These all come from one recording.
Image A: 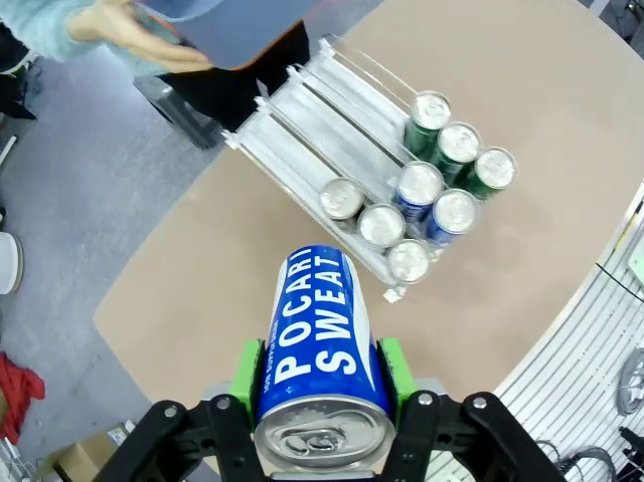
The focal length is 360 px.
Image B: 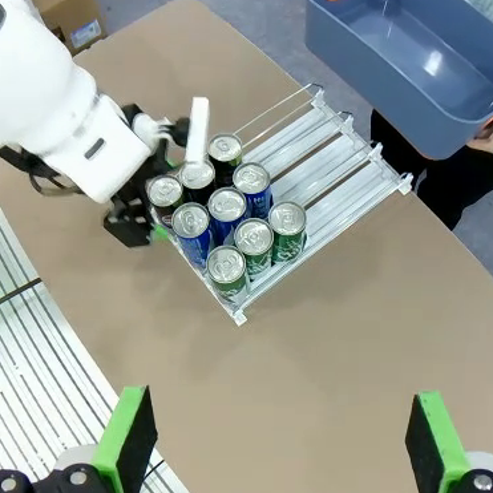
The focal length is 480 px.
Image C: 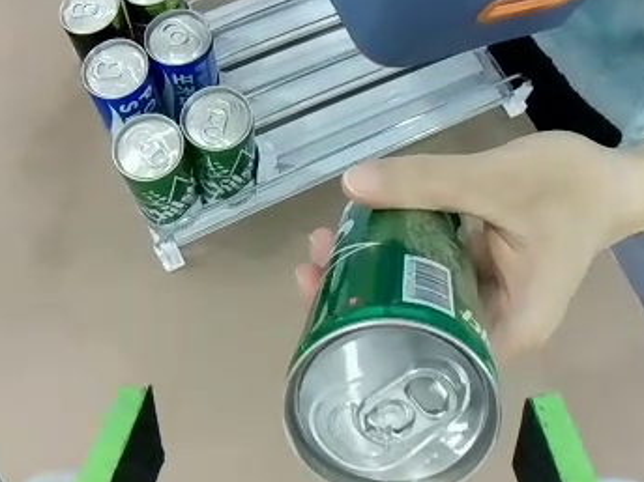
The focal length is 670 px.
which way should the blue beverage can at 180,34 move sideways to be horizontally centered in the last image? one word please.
right
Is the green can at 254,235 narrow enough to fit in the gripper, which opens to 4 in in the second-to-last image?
Yes
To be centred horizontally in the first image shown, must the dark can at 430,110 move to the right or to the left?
left
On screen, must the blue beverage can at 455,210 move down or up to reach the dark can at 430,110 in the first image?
up
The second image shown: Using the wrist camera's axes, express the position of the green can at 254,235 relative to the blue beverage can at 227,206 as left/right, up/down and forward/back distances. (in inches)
right 1.4; down 1.6; back 0.5
